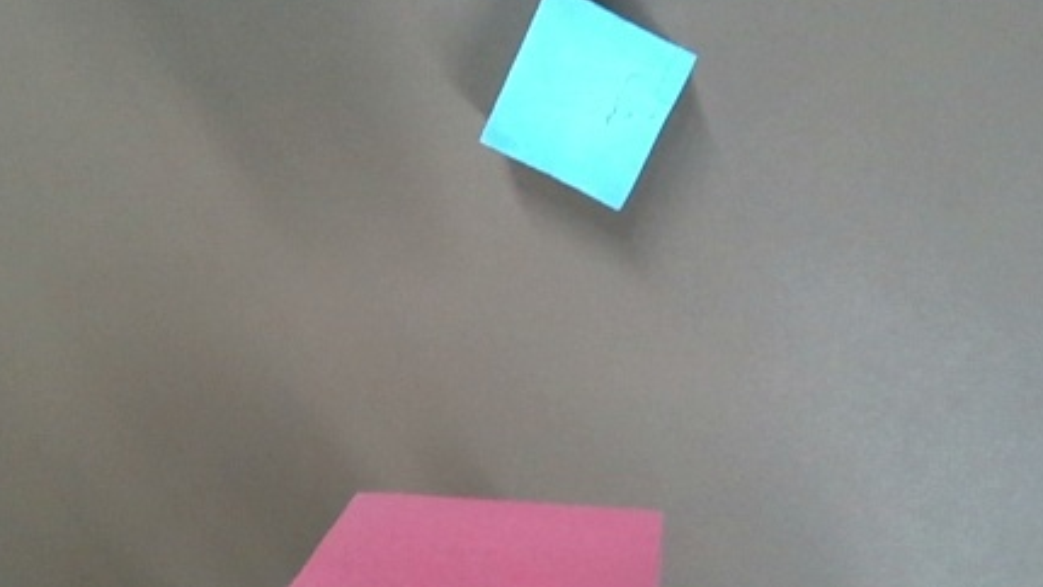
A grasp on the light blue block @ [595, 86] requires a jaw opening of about 58 mm.
